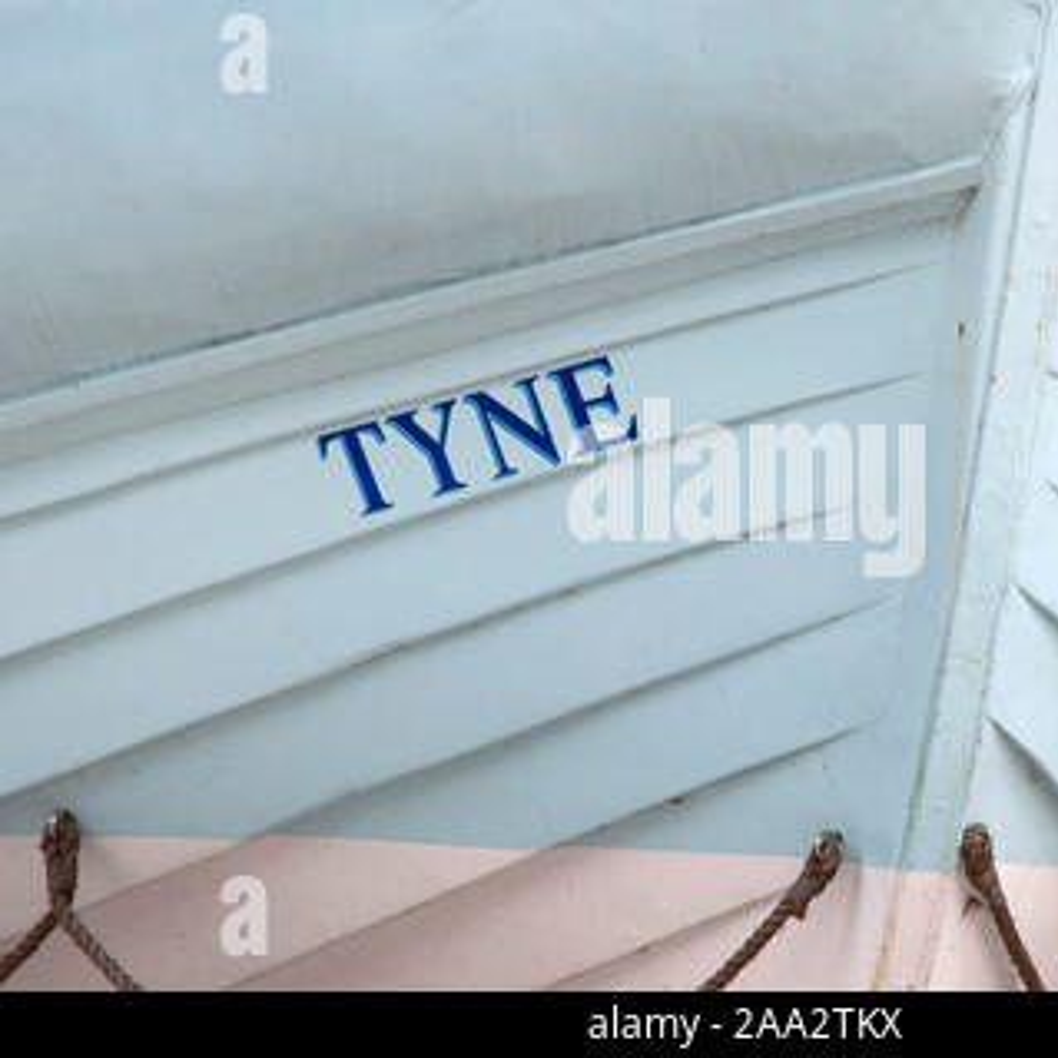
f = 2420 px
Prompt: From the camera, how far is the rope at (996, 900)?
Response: Roughly 2.40 m

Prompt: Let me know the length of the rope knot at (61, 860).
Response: Roughly 0.09 m

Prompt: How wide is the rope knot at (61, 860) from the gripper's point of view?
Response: Roughly 0.03 m

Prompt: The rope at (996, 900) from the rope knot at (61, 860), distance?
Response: Roughly 0.91 m

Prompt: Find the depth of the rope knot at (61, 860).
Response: Roughly 2.27 m

